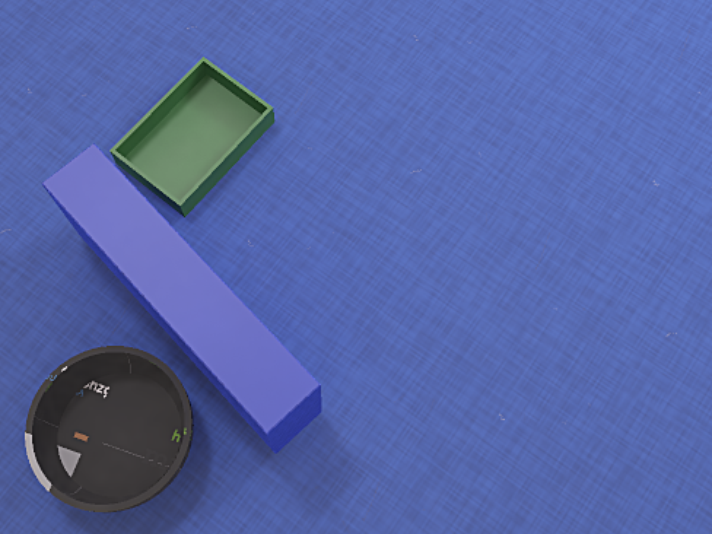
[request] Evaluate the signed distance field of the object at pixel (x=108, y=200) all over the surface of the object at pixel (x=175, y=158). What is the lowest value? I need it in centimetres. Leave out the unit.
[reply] 1.8
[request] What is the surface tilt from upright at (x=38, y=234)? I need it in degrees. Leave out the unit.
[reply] 90
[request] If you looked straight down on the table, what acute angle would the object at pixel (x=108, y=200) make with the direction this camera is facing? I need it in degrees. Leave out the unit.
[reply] 48
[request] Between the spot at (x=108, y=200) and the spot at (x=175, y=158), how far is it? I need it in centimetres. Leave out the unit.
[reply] 12.0
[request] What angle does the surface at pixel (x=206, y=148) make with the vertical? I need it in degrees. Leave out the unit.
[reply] 90
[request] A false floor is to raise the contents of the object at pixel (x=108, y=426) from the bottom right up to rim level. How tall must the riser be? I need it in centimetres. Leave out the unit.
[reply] 3.1
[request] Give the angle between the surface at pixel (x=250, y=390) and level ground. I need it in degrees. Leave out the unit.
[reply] 0
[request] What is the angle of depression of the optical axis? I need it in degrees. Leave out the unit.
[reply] 70
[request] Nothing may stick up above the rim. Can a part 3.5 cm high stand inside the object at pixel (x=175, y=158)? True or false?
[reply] false
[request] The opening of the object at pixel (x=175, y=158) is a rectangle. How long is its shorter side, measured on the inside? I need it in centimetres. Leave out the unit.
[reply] 6.6
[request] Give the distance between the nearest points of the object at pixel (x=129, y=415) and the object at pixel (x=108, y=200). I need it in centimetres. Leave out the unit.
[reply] 1.5
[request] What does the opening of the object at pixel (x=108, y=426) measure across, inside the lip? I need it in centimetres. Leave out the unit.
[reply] 10.0
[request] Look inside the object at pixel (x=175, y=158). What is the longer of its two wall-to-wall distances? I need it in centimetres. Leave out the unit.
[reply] 10.0
